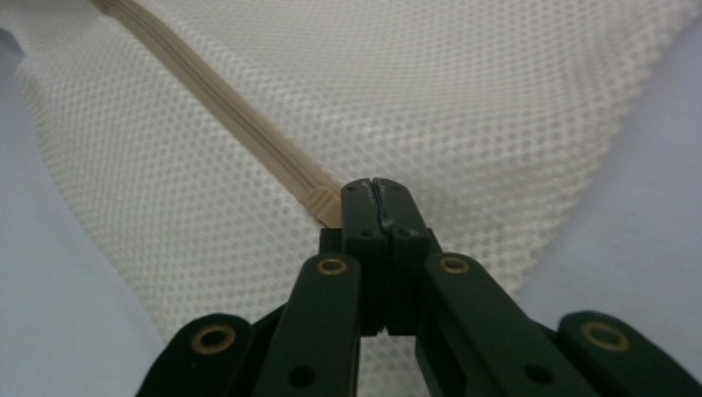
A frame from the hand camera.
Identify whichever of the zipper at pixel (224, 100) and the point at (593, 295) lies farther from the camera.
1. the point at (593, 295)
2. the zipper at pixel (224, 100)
2

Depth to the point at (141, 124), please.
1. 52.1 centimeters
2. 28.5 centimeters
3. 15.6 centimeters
3

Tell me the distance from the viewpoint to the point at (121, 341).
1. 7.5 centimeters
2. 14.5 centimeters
2

